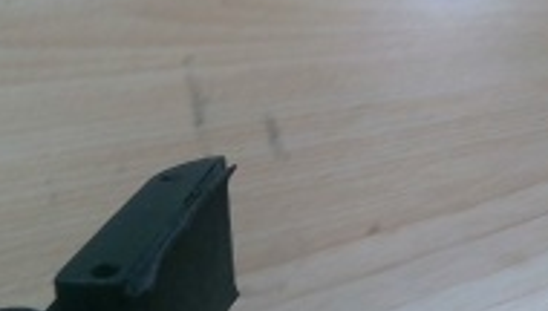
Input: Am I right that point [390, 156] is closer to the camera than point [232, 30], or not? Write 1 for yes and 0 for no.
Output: 1
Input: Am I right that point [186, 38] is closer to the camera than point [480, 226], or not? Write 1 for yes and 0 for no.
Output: 0
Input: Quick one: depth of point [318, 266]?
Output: 171 millimetres
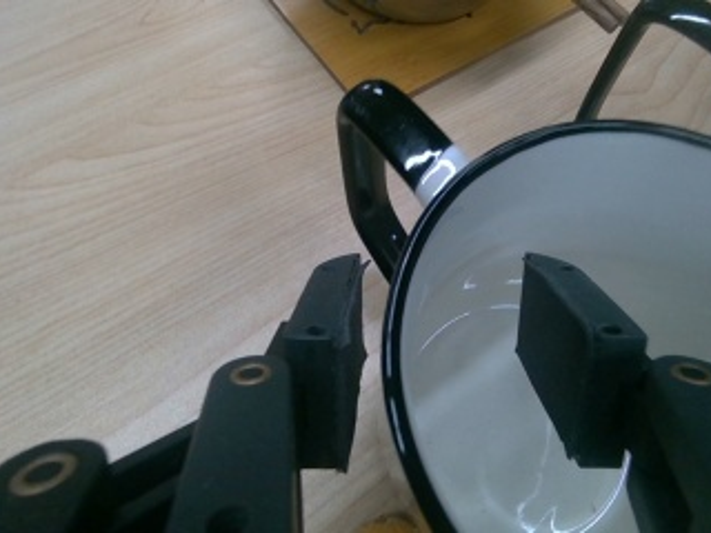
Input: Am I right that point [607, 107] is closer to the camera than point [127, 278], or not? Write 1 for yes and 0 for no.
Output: 0
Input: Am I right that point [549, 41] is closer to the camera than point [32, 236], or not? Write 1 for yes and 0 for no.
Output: 0
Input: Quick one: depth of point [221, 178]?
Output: 194 millimetres
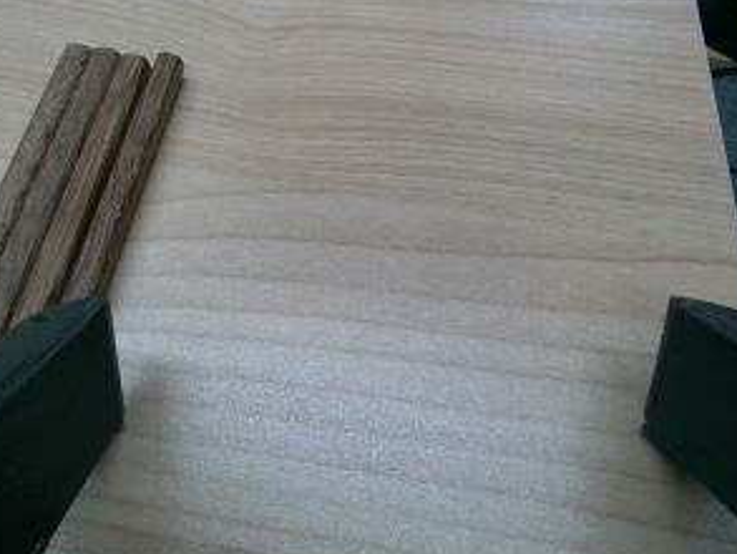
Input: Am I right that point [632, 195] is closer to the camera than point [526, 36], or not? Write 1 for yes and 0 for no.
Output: 1
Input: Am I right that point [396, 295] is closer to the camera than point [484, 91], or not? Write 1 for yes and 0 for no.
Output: 1
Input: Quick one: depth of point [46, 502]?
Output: 63 millimetres
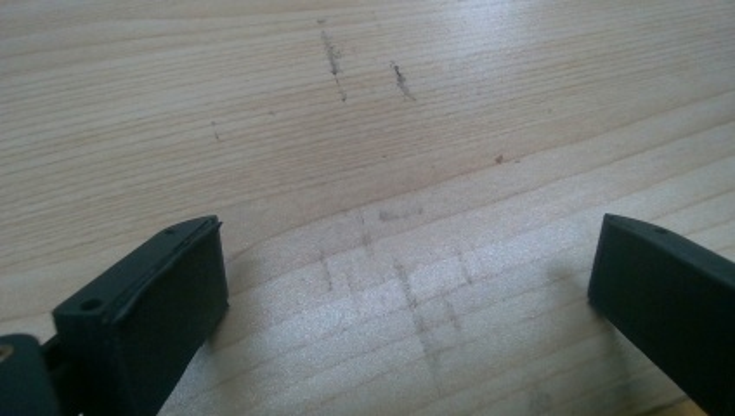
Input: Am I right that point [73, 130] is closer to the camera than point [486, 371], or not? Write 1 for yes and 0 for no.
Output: 0
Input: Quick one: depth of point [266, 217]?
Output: 108 millimetres
